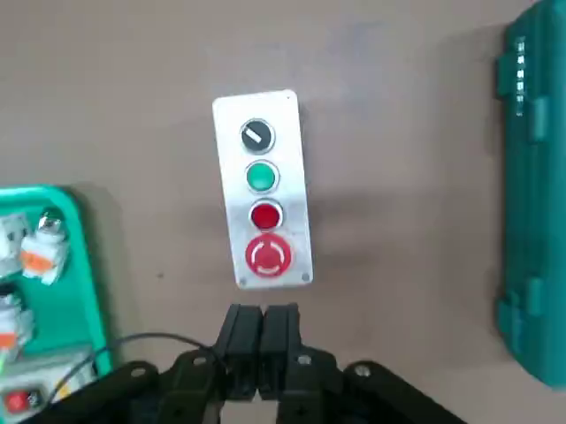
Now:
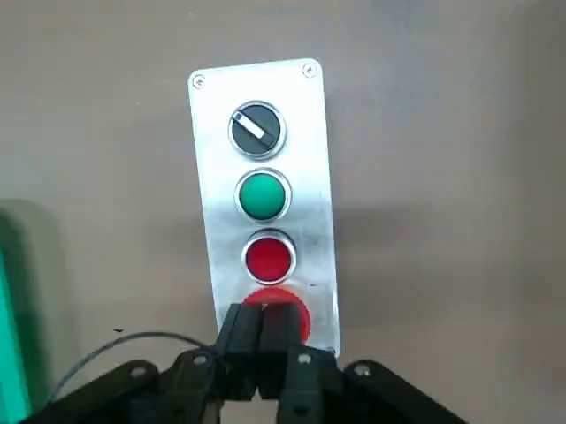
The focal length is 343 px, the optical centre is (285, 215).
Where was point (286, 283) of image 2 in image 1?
[276, 231]
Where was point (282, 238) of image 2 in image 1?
[274, 204]
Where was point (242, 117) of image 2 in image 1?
[248, 130]
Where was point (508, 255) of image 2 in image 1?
[433, 217]
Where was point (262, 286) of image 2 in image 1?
[261, 233]
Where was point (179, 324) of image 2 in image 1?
[204, 271]
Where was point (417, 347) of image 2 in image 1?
[372, 283]
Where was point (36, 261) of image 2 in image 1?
[101, 228]
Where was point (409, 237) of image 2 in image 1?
[364, 205]
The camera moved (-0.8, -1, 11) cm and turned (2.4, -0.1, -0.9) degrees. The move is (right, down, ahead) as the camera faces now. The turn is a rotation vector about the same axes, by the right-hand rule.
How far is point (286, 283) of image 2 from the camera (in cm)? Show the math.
Same point in image 1: (276, 231)
Lens distortion: small
Without the rotation = (276, 231) rotated by (-2.4, 0.1, 0.9) degrees = (276, 245)
Shift in y = 245 - 283 = -38 px
Pixels from centre = 245 - 215 = 30 px
Depth = (focal length × move down - pixels from centre × move ahead) / shift = (343 × (-1) - 30 × 11) / (-38) = (-343 - 330) / (-38) = -673 / (-38) = 17.7 cm
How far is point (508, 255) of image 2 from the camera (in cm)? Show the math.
Same point in image 1: (433, 217)
Lens distortion: small
Without the rotation = (433, 217) rotated by (-2.4, 0.1, 0.9) degrees = (434, 234)
Shift in x = 434 - 508 = -74 px
Pixels from centre = 434 - 285 = 149 px
Depth = (focal length × move right - pixels from centre × move ahead) / shift = (343 × (-0.8) - 149 × 11) / (-74) = (-274.4 - 1639) / (-74) = -1913.4 / (-74) = 25.9 cm
